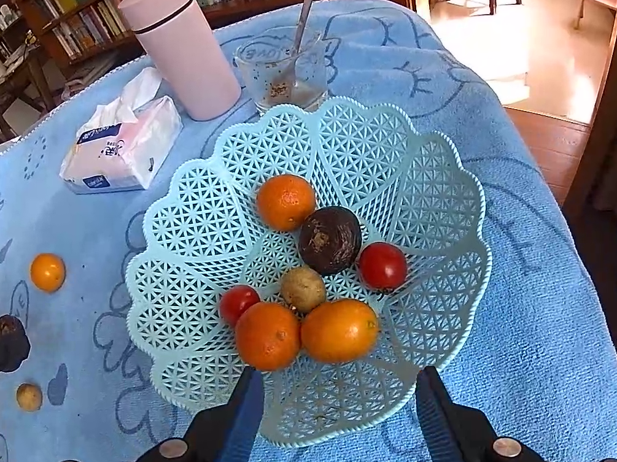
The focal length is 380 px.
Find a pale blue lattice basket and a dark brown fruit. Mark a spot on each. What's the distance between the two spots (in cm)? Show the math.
Pale blue lattice basket: at (410, 194), depth ≈ 23.1 cm
Dark brown fruit: at (332, 232), depth ≈ 22.2 cm
Difference in the image plane ≈ 5.6 cm
Depth difference = 23.1 − 22.2 = 0.9 cm
Distance = √(difference in the image plane² + depth difference²) = √(5.6² + 0.9²) = 5.7 cm
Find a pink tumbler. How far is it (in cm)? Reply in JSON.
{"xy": [161, 11], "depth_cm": 23.2}
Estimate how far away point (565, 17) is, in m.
1.66
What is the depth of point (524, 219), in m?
0.21
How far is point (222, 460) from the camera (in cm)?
7.6
